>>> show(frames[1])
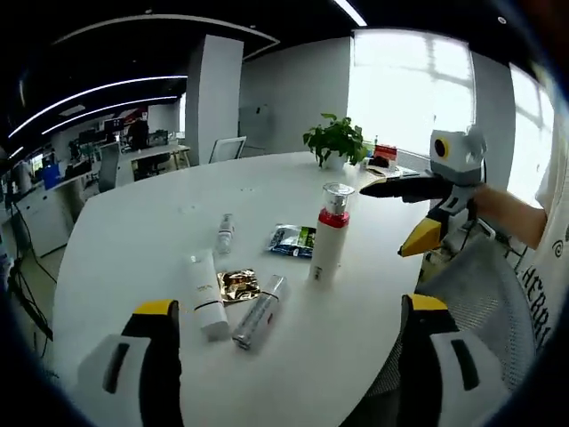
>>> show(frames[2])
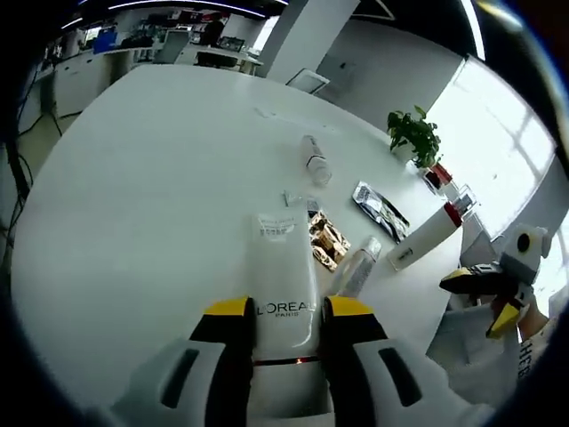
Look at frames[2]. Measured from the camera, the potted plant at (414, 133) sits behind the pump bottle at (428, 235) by 55.2 cm.
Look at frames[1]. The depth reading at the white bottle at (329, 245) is 25.4 cm.
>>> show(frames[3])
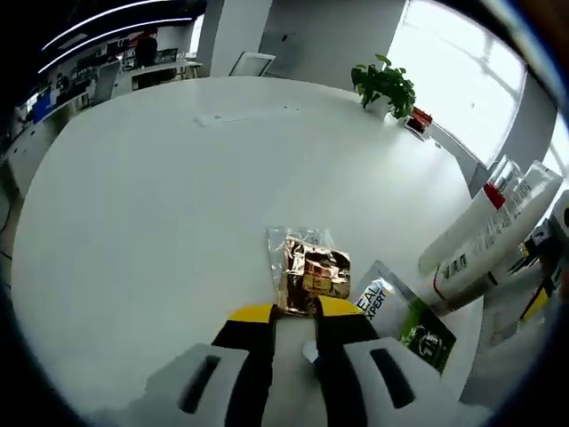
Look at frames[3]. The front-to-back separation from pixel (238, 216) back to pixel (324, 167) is 9.6 cm.
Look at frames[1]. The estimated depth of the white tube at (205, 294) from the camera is 22.8 cm.
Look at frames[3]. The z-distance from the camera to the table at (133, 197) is 15.2 cm.
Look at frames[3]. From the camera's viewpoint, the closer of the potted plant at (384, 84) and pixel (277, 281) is pixel (277, 281).
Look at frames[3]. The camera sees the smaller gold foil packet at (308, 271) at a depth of 13.9 cm.
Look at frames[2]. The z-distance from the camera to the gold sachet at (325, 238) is 22.3 cm.
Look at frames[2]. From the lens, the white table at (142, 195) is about 15.3 cm away.
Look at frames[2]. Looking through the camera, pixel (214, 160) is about 23.5 cm away.
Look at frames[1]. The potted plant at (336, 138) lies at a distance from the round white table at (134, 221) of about 99.8 cm.
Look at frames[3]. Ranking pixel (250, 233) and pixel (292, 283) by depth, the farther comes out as pixel (250, 233).
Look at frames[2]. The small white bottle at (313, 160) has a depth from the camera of 30.0 cm.
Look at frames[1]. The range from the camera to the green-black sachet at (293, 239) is 40.6 cm.
